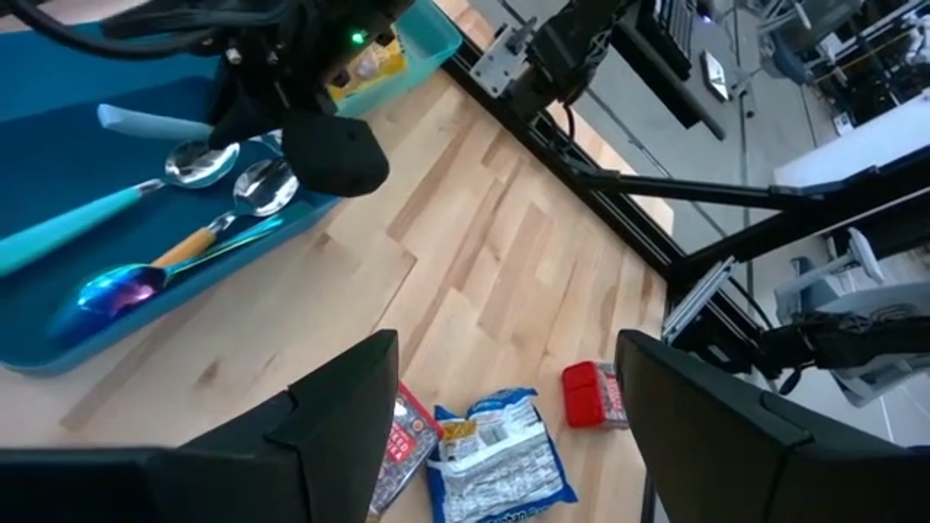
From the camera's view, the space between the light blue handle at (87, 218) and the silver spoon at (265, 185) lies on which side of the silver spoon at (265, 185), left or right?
left
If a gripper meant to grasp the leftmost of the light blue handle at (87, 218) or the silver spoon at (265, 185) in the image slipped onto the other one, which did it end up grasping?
the silver spoon
